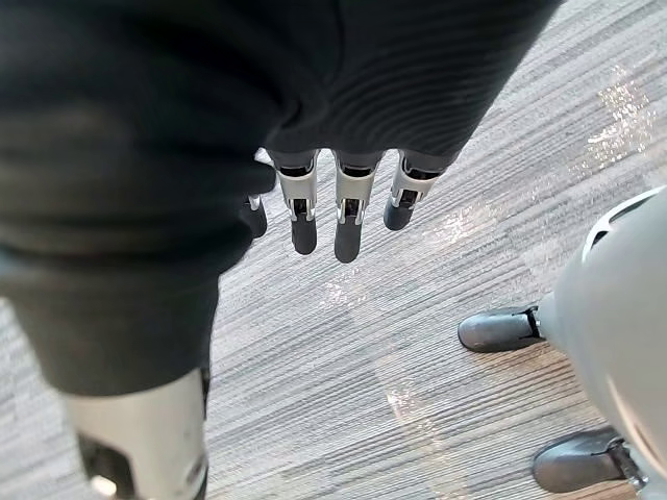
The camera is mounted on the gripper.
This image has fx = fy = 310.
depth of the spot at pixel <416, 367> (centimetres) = 54
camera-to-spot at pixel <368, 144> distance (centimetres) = 8
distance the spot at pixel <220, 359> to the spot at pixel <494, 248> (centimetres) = 59
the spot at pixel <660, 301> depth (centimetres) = 14
